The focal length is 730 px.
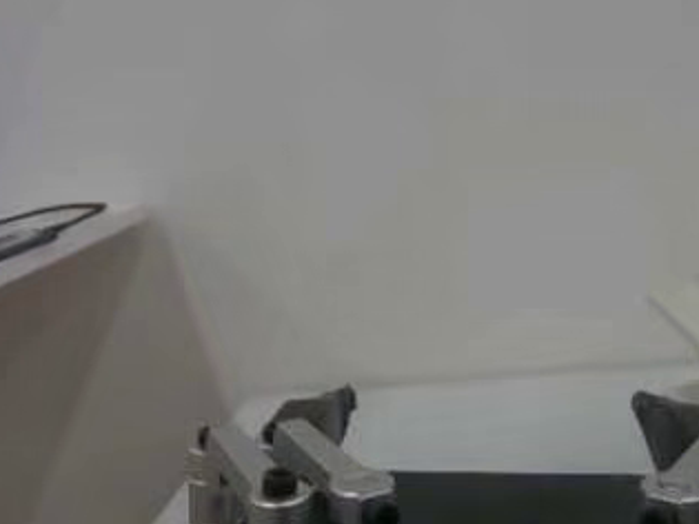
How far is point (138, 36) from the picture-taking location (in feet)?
2.340

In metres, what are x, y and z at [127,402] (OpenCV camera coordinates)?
(-0.228, 0.146, 0.821)

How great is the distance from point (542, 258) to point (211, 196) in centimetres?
32.7

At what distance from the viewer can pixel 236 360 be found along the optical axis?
0.783 meters

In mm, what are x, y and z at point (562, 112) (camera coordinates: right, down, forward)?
(196, -138, 648)

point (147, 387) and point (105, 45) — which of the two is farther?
point (147, 387)

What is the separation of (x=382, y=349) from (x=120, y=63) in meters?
0.371

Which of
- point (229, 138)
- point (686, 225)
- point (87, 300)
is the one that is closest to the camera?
point (686, 225)

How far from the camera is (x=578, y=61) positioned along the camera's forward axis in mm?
634

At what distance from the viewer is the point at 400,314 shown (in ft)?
2.399

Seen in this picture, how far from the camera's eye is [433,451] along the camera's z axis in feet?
1.993

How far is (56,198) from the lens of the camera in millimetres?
772

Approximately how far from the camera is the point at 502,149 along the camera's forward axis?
26.31 inches

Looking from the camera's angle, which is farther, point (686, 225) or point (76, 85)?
point (76, 85)

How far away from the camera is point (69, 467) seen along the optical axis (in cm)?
85.6

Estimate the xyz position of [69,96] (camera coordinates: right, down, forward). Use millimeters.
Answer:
(-263, -159, 742)

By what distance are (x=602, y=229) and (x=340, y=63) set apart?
292 mm

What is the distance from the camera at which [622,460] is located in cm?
54.5

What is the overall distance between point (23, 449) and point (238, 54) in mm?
491

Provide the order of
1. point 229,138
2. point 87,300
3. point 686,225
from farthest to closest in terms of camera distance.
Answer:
point 87,300 > point 229,138 > point 686,225

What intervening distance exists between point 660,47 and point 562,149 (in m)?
0.127

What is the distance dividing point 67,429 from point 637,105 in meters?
0.677

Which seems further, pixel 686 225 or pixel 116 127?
pixel 116 127
